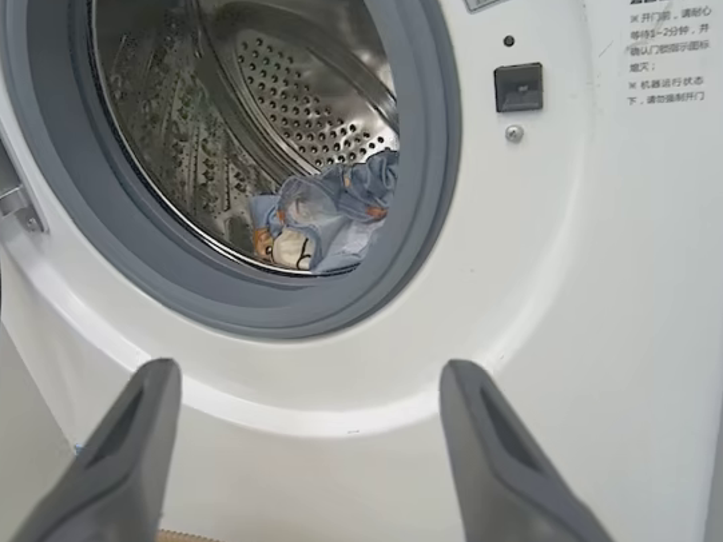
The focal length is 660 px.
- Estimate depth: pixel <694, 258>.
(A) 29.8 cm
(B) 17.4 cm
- A
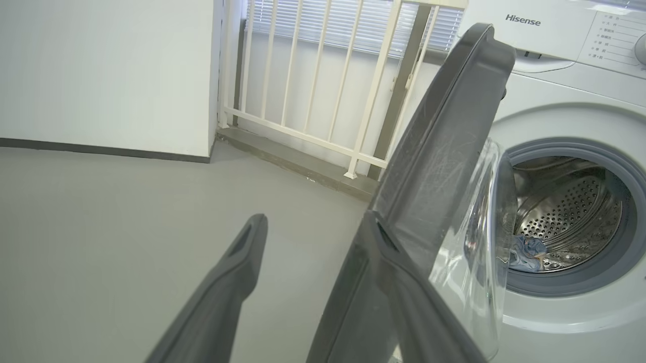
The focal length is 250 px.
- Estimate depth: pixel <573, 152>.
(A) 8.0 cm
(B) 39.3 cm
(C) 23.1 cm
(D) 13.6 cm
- B
